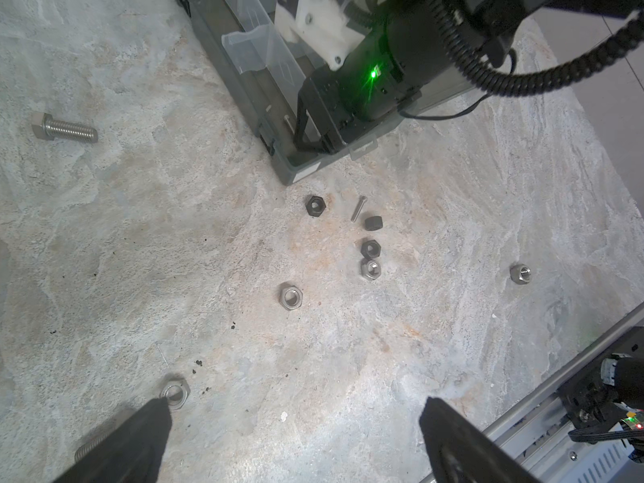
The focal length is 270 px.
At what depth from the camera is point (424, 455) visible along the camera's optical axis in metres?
0.309

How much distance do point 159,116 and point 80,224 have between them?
0.136m

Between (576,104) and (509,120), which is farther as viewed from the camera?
(576,104)

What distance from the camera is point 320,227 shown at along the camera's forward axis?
331 millimetres

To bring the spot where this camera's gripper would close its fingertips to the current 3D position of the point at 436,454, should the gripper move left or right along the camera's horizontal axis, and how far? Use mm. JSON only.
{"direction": "right", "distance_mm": 45}

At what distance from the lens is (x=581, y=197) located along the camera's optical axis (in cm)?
50.6

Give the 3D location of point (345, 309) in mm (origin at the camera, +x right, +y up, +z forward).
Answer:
(25, -75, 317)

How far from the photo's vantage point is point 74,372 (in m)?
0.218

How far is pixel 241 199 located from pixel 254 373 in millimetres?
176

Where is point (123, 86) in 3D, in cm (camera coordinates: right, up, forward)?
(-22.1, 16.1, 29.0)

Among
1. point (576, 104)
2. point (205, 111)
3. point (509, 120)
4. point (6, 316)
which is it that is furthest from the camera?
point (576, 104)

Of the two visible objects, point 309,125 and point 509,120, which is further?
point 509,120

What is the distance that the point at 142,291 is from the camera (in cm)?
25.1

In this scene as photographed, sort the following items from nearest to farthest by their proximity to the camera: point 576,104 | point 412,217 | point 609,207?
point 412,217 < point 609,207 < point 576,104

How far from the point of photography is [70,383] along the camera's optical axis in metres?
0.215

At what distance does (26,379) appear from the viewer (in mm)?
205

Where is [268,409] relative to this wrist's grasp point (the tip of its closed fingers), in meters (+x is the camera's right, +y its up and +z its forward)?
(-0.046, -0.105, 0.174)

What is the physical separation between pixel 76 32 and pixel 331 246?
36.1 cm

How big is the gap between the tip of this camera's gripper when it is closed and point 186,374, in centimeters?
20.9

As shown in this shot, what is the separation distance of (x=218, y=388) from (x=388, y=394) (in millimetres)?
188

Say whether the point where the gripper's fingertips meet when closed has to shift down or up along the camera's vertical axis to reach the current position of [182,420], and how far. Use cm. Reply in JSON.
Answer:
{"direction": "down", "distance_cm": 10.3}

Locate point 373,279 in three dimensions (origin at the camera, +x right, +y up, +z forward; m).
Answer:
(0.061, -0.046, 0.339)

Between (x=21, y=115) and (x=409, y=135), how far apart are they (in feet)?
1.488

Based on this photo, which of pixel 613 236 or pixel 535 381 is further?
pixel 613 236

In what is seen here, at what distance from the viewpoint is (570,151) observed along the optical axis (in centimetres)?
52.4

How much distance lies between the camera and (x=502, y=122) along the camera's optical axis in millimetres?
483

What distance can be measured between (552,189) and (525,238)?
0.111 meters
